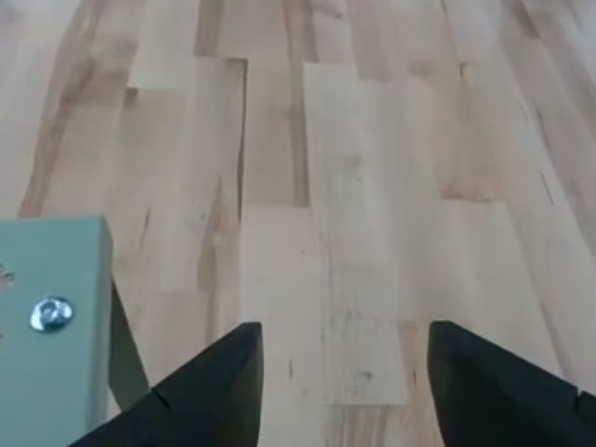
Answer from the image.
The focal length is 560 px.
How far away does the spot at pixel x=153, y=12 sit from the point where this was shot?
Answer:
47.9 cm
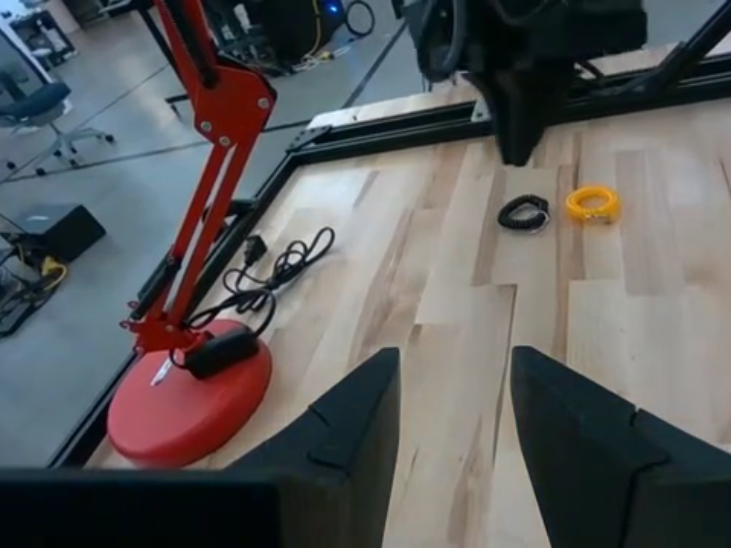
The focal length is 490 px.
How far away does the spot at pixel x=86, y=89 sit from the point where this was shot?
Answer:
605.0 cm
